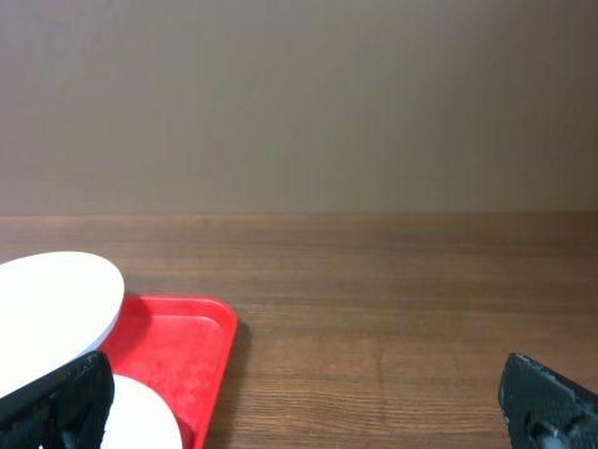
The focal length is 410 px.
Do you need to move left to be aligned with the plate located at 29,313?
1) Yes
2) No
1

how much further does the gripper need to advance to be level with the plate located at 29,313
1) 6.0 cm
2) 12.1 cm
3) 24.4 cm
3

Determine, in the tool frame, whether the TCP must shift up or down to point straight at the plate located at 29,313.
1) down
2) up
1

